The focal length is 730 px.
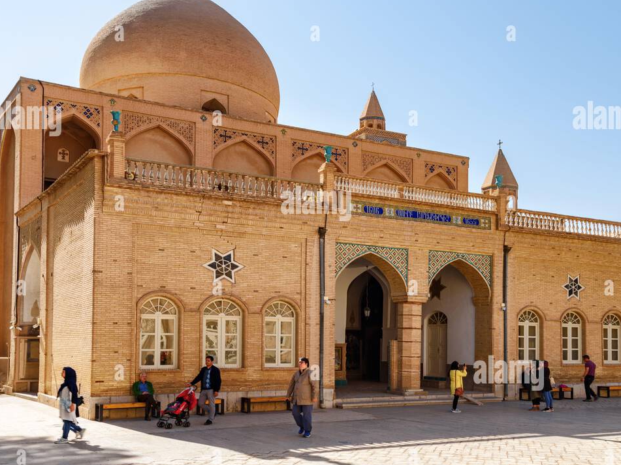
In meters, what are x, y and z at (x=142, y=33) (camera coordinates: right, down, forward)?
(-5.60, -6.62, 24.34)

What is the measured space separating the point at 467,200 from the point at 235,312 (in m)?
7.52

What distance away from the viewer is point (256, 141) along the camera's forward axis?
79.6ft

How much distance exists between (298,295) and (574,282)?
30.9ft

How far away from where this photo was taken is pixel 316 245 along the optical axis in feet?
57.4

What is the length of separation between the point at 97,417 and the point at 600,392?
1429 centimetres

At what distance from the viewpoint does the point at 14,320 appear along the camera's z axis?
2073 centimetres

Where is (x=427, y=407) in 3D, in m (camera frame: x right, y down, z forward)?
(2.87, 4.29, 17.88)

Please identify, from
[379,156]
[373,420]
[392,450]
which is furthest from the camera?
[379,156]

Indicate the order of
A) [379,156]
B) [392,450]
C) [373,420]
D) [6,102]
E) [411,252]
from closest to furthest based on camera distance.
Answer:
[392,450]
[373,420]
[411,252]
[6,102]
[379,156]

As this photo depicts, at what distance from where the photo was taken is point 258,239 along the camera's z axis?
54.8 ft

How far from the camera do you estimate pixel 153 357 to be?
15.3 meters

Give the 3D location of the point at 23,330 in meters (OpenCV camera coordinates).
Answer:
(-7.98, 2.74, 20.38)

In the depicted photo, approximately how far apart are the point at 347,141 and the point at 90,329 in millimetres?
14016

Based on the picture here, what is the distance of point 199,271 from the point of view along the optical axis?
52.0ft

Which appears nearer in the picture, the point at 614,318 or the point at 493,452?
the point at 493,452

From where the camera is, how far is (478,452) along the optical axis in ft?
35.8

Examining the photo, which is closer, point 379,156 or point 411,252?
point 411,252

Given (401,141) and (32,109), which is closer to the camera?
(32,109)

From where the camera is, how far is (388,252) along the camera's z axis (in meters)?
18.5

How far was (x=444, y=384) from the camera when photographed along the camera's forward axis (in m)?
21.1

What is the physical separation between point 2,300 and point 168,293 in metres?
9.89

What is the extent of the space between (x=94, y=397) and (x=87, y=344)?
42.4 inches
